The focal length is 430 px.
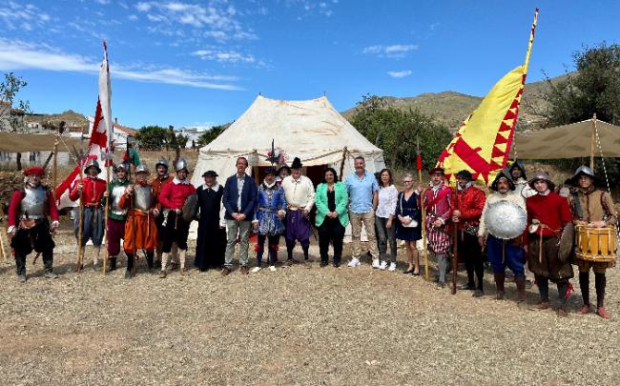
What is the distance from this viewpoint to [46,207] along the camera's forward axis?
18.9 feet

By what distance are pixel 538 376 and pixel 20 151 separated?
38.8 feet

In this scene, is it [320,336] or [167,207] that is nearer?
[320,336]

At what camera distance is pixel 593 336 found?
3.96 m

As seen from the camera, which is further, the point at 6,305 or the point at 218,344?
the point at 6,305

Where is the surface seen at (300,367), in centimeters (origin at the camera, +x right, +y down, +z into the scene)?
(-7, 138, 338)

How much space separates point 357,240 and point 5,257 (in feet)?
19.4

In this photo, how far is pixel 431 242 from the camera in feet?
18.1

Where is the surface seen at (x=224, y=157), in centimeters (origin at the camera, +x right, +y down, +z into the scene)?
(-183, -76, 916)

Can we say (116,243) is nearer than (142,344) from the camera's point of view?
No

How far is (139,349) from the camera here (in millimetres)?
3705

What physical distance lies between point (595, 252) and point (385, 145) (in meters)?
19.9

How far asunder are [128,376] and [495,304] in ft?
12.6

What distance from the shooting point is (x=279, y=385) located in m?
3.09

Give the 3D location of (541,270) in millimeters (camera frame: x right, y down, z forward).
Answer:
(2436, 814, 4504)

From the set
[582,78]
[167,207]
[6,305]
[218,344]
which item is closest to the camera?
[218,344]

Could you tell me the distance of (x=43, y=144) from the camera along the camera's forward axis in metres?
10.8

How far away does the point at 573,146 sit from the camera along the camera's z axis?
26.5 ft

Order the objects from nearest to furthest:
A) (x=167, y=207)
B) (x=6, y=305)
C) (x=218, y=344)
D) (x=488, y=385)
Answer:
(x=488, y=385) → (x=218, y=344) → (x=6, y=305) → (x=167, y=207)

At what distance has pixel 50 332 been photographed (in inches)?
163

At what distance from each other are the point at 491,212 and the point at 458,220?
1.66ft

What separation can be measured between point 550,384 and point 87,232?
6157 mm

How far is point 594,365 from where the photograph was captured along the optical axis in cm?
341
